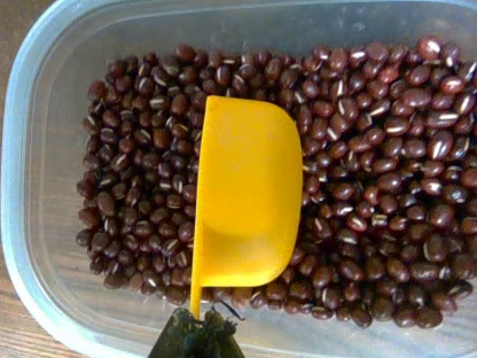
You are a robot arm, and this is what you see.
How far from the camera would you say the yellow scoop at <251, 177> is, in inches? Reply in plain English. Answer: The estimated depth of the yellow scoop at <251, 177> from the camera is 4.1 in.
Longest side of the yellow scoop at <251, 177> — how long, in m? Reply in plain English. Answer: Physically, the yellow scoop at <251, 177> is about 0.055 m in length.
